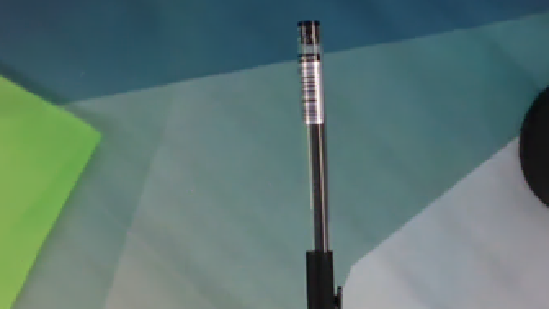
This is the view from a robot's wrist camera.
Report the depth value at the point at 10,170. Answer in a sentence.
From the lens, the point at 10,170 is about 16 in away.

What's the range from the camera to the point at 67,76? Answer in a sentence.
From where the picture was taken, the point at 67,76 is about 16 in away.

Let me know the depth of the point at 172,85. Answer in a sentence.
The range from the camera to the point at 172,85 is 16 in.

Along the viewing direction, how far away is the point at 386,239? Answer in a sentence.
The point at 386,239 is at a depth of 16 in.

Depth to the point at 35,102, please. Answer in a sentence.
The point at 35,102 is at a depth of 16 in.

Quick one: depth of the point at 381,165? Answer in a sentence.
The depth of the point at 381,165 is 16 in.

